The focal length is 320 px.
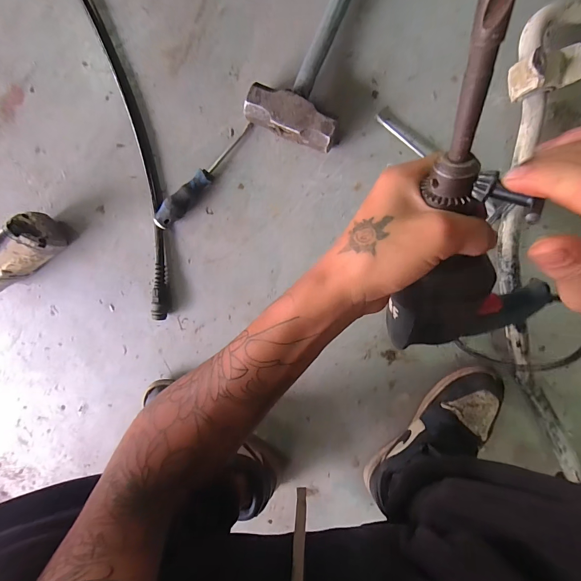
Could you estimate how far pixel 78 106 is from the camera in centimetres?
51.2

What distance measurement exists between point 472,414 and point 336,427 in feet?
0.697

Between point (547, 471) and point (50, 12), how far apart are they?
105.4cm

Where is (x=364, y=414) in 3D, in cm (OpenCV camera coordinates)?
(12.5, 21.0, 54.6)

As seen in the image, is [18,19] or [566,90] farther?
[18,19]

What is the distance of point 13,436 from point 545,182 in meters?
0.863

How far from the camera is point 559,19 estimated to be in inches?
15.88

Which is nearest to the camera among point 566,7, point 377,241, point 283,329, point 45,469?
point 377,241

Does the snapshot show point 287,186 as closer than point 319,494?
Yes

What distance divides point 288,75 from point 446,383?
52.8cm

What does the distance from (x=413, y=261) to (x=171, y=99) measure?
490mm

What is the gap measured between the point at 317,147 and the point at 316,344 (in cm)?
33.1

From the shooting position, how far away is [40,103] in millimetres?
523

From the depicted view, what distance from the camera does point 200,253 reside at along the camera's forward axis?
0.527 metres

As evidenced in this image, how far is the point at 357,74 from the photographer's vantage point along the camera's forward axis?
1.509ft

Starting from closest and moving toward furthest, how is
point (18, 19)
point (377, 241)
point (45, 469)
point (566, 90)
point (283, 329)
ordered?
point (377, 241)
point (283, 329)
point (566, 90)
point (18, 19)
point (45, 469)

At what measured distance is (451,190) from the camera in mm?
186

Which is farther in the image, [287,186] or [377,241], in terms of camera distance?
[287,186]

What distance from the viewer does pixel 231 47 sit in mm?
480

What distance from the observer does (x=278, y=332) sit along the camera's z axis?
8.39 inches

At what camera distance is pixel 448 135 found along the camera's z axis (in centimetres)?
46.1

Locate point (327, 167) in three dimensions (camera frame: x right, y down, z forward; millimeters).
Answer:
(56, -187, 489)

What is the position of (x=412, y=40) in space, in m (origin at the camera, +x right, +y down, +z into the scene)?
(0.168, -0.346, 0.447)
